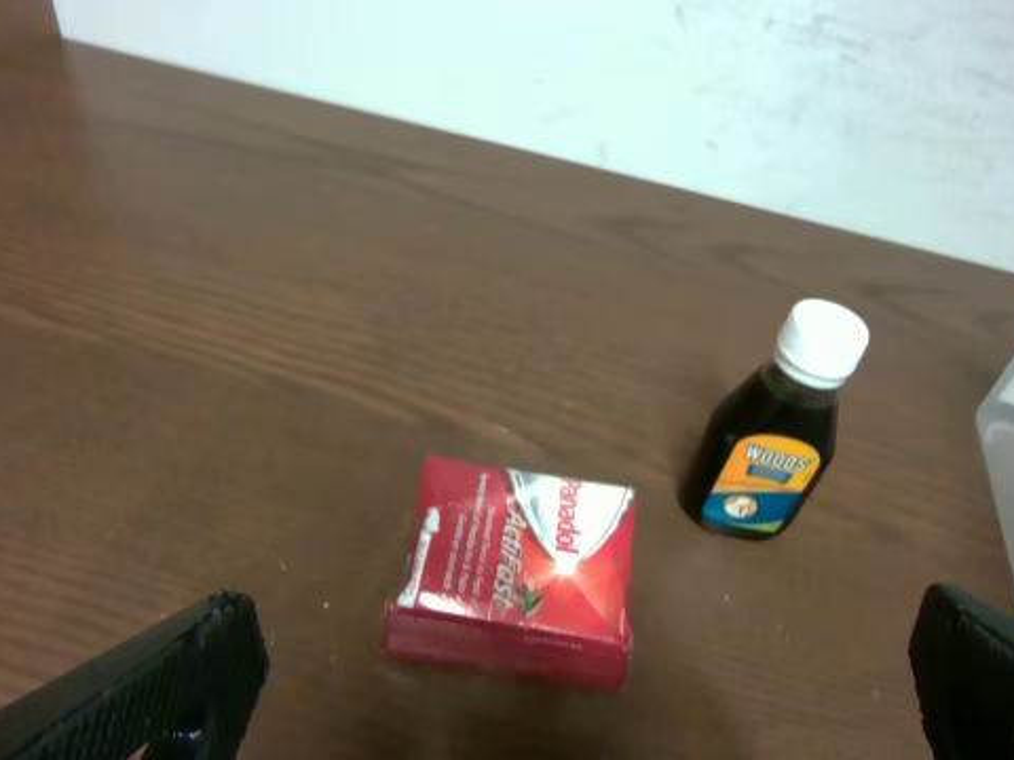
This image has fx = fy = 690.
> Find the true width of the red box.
7.5 cm
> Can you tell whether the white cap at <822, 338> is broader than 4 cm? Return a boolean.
False
